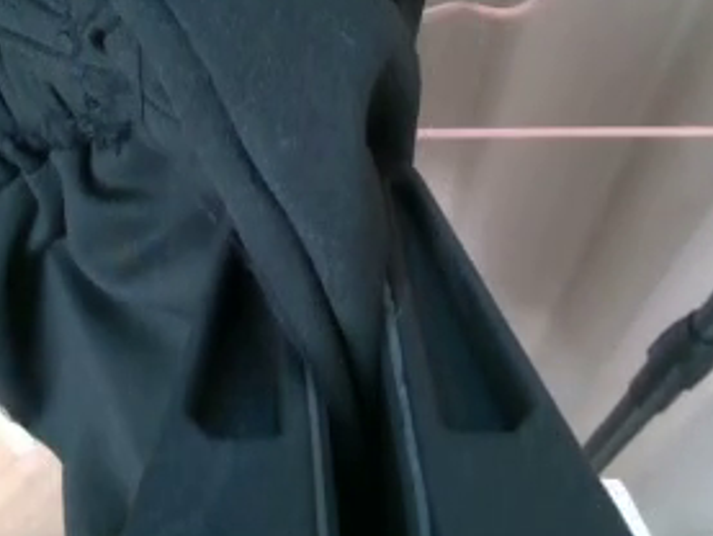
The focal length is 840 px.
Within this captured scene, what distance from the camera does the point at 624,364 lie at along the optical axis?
0.999 meters

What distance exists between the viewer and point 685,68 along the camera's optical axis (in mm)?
739

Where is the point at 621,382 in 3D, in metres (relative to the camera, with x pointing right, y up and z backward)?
(0.311, -0.135, -1.038)

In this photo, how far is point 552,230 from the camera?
99.1 centimetres

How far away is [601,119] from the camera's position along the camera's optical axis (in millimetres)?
820

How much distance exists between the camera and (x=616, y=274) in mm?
937

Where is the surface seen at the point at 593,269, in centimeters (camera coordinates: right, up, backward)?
(27.0, 0.0, -99.7)

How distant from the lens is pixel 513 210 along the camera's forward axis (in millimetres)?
945

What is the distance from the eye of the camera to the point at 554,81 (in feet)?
2.548

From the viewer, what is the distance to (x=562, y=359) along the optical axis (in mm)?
1133

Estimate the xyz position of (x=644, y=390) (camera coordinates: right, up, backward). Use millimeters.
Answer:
(178, -76, -548)

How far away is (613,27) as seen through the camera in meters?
0.730
